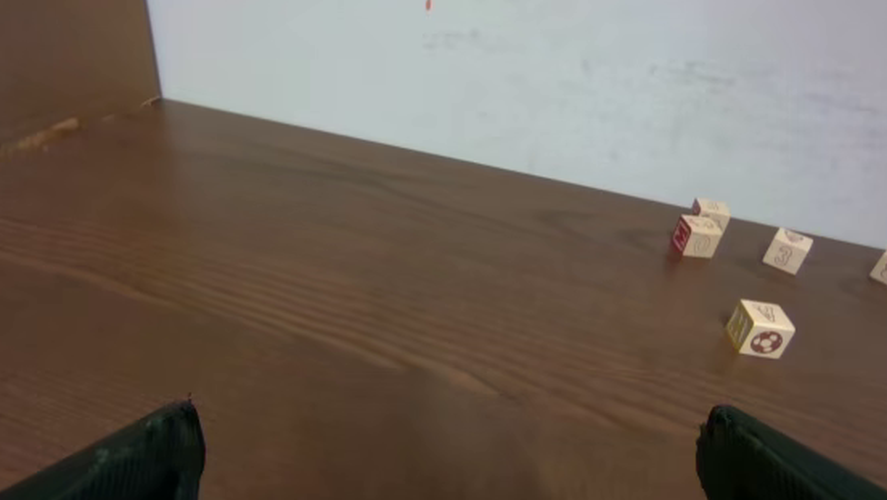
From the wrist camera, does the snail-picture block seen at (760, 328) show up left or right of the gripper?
Right
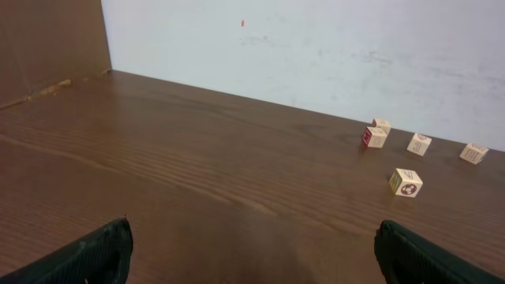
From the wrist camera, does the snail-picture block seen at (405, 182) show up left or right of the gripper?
Right
